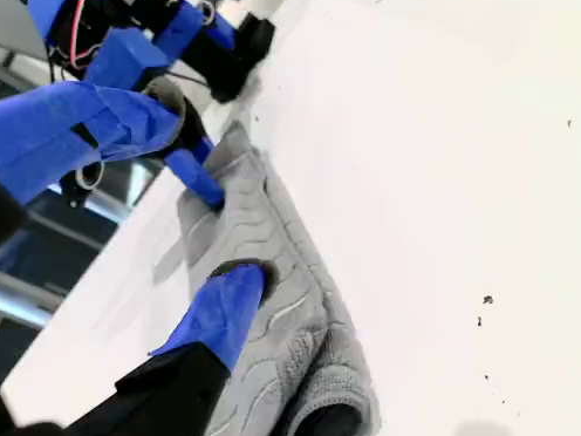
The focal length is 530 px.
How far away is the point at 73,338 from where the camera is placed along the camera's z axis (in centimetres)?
68.9

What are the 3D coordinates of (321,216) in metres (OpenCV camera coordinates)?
(0.019, -0.001, 0.329)

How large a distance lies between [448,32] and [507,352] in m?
0.208

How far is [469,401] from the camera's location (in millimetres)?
183

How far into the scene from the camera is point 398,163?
11.45 inches

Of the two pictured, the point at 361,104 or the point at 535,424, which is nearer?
the point at 535,424

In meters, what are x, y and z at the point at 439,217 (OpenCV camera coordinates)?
(0.069, 0.000, 0.242)

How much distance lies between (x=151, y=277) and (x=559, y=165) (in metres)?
0.437

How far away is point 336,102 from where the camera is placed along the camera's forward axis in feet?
1.306

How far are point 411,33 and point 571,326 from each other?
244 millimetres

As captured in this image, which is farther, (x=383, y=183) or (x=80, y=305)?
(x=80, y=305)

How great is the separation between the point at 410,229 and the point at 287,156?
0.186 metres

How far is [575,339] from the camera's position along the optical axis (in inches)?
6.54

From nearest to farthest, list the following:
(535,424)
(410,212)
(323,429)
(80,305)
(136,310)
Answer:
(535,424)
(323,429)
(410,212)
(136,310)
(80,305)

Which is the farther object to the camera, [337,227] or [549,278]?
[337,227]

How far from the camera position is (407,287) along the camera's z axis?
235mm

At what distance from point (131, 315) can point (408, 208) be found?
0.372 meters

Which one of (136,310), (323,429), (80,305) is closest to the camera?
(323,429)

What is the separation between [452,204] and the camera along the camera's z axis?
0.787ft

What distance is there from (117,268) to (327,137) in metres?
0.412

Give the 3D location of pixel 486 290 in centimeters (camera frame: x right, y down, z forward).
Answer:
(7.5, 2.8, 20.2)

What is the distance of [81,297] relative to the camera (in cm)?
77.8

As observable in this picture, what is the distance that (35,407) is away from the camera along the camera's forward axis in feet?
2.189
